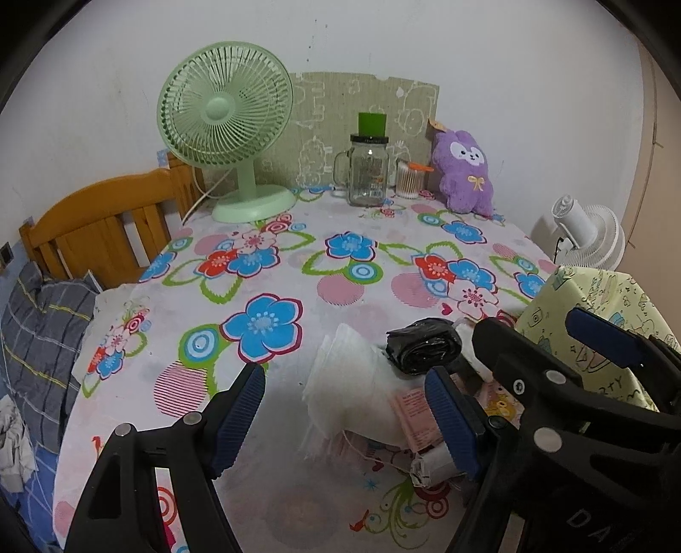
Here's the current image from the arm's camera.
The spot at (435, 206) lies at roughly 52 cm from the camera.
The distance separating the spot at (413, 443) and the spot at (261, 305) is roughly 20 cm.
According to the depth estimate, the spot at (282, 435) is 17 cm from the camera.
